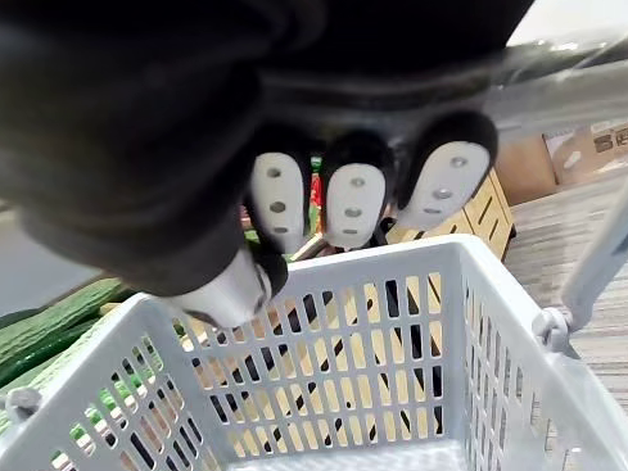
**The spot at pixel (156,306) or the spot at pixel (263,410), which one's closer?**
the spot at pixel (156,306)

**i need the depth for the spot at pixel (303,28)
Measure in cm.**
6.2cm

**Please tell me the depth of the spot at pixel (550,462) as seen from the camera. Measure in cm.**
13.6cm

**Tell me how far into the scene the spot at pixel (491,113) sits, measured from the camera. Measure in cm.**
7.3cm

